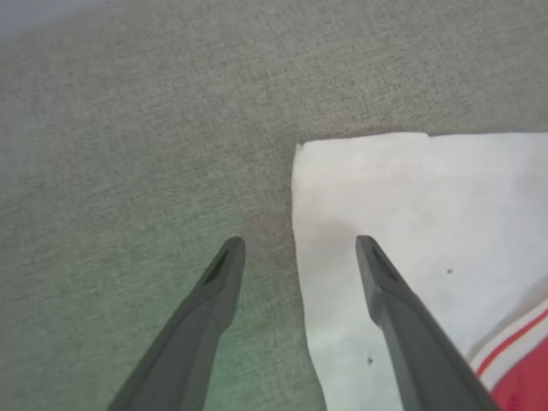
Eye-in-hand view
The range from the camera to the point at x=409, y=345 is 6.3 cm.
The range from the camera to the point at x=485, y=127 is 14.6 cm.
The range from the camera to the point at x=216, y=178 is 15.0 cm.
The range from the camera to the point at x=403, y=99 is 15.1 cm.
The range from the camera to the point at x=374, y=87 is 15.3 cm.
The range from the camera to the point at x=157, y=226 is 14.8 cm.
